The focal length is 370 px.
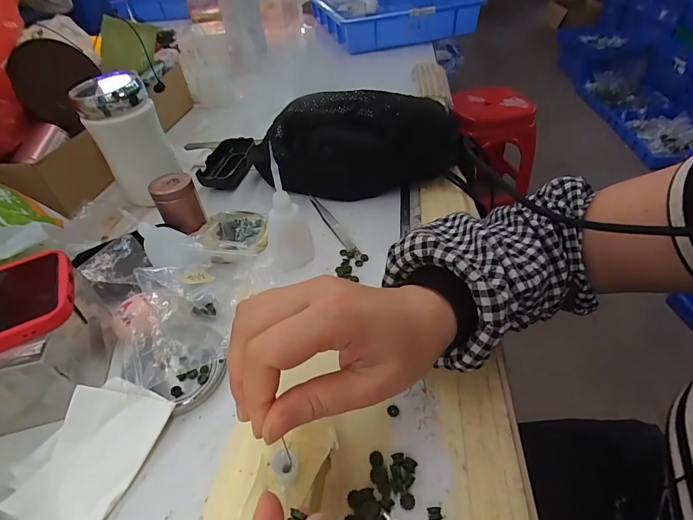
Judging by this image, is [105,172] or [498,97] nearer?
[105,172]

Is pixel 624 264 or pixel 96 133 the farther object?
pixel 96 133

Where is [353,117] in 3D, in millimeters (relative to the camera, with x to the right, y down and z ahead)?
(8, -165, 426)

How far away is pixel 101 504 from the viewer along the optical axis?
22.8cm

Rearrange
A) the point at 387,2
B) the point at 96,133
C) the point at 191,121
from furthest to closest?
the point at 387,2 → the point at 191,121 → the point at 96,133

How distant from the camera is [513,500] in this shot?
0.727ft

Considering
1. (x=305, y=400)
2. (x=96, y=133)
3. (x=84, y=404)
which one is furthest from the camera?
(x=96, y=133)

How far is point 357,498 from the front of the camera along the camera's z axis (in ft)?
0.734

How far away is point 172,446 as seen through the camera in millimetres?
257

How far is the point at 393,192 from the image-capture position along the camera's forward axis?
0.464 m

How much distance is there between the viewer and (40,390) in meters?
0.252

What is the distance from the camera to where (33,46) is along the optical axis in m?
0.466

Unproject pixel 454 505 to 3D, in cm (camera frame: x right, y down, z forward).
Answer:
(6.4, 14.7, 22.0)

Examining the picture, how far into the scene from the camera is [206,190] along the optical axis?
48.9 centimetres

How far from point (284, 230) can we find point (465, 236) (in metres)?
0.161

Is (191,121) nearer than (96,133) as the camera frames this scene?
No

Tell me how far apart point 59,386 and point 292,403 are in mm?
190

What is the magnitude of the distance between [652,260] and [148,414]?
1.264ft

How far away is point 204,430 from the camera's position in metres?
0.263

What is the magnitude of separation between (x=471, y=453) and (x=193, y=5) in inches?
45.15

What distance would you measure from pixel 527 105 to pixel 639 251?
4.367 feet

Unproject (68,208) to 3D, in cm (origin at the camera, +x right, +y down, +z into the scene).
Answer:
(-35.1, -6.6, 46.7)

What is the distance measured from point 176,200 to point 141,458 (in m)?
0.247
